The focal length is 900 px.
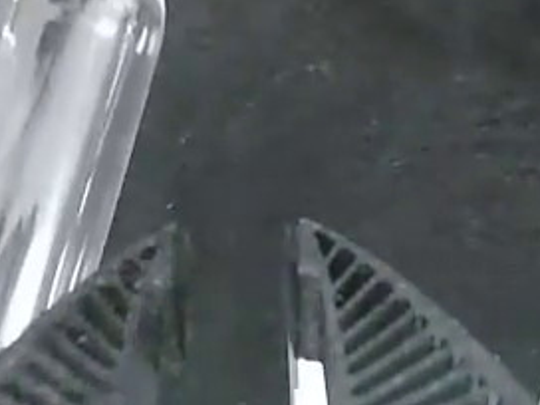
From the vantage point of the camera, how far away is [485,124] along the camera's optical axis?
199 millimetres

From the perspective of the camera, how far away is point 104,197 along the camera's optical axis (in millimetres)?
200

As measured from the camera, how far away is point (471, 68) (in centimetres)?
20.1

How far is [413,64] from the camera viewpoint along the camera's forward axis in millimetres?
202

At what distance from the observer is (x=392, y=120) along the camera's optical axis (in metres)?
0.201

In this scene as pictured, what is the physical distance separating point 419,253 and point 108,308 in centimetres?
9.8

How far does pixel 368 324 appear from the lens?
11.1 centimetres

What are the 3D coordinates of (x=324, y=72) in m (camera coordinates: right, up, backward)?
(0.012, 0.030, -0.204)

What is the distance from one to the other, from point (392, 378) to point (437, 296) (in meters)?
0.095

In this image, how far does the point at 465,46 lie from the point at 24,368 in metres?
0.133

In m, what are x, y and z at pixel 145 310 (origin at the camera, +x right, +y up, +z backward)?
(-0.016, -0.013, -0.114)

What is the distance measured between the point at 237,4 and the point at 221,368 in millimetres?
82

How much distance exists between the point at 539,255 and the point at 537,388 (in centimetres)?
2.8

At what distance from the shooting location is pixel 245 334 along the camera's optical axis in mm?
198

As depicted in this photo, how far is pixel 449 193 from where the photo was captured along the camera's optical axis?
0.198m

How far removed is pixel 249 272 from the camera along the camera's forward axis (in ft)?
0.655

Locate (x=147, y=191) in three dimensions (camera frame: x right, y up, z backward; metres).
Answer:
(-0.028, 0.003, -0.204)
